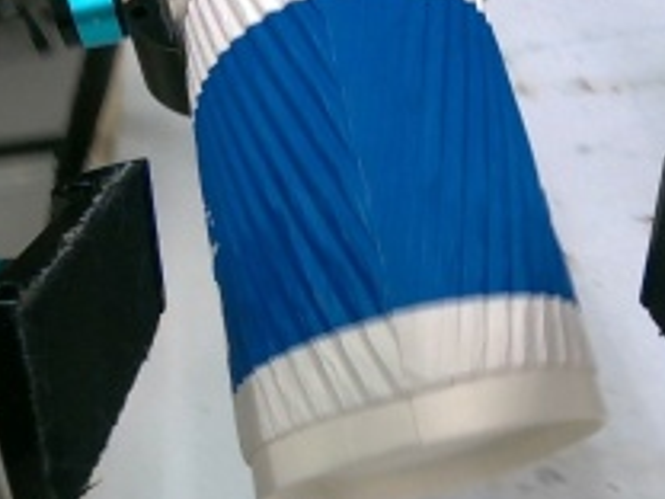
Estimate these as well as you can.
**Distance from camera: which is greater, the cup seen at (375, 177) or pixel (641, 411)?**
It's pixel (641, 411).

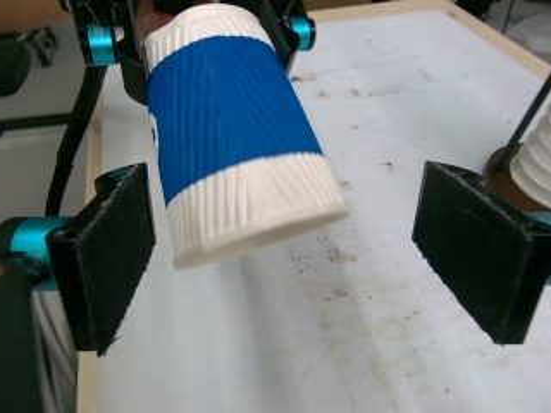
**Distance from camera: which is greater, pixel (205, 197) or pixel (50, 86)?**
It's pixel (50, 86).

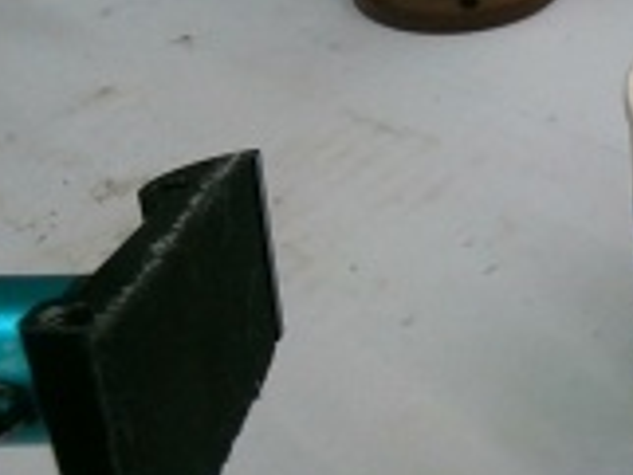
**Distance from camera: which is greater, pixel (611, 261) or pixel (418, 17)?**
It's pixel (418, 17).

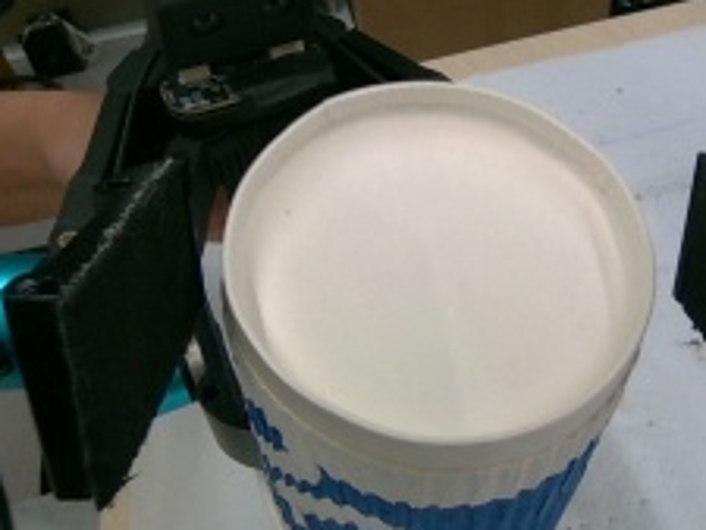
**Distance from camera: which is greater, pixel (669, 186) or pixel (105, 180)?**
It's pixel (669, 186).

